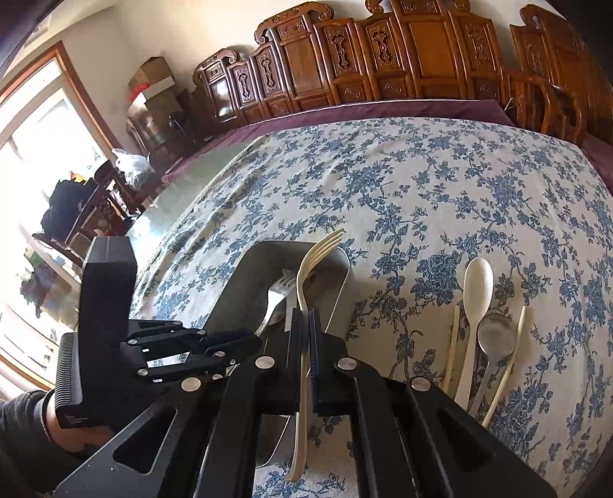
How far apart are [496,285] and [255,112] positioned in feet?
5.34

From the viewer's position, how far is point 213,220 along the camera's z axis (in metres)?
0.43

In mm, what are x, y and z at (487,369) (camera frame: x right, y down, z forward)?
(156, 95, 140)

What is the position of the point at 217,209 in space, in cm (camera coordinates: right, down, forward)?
(-17.7, -9.9, 44.7)

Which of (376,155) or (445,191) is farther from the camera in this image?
(376,155)

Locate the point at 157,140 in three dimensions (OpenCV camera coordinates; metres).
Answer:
(-1.198, -0.964, 1.462)

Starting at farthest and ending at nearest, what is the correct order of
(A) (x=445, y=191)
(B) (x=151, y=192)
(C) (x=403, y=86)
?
(B) (x=151, y=192)
(C) (x=403, y=86)
(A) (x=445, y=191)

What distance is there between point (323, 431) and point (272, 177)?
0.45 metres

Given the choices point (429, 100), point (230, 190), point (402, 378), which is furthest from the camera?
point (429, 100)

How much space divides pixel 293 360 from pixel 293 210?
31.0cm

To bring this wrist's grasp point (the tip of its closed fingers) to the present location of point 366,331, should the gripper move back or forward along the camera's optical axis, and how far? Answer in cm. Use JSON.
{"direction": "forward", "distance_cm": 8.2}

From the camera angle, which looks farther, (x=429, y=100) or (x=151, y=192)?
(x=151, y=192)

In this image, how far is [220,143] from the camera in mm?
1324

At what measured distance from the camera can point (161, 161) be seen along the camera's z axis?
143.2 centimetres

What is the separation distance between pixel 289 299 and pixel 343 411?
15.6cm

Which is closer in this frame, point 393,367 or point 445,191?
point 393,367

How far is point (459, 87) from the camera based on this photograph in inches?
27.16

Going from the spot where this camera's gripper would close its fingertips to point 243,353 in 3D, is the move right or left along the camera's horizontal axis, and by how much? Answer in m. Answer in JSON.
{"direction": "left", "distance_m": 0.052}

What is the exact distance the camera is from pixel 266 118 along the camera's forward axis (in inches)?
52.82

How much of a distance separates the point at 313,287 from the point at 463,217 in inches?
8.22

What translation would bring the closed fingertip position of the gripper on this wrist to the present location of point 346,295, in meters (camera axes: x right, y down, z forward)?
(0.035, -0.004, 0.072)

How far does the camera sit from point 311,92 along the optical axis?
42.87 inches

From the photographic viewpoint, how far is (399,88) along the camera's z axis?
85.9 cm

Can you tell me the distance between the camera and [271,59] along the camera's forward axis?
103.1cm

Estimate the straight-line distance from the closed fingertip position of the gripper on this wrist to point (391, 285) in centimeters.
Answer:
13.6

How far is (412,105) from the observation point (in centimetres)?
77.4

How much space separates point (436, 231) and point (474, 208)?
71 millimetres
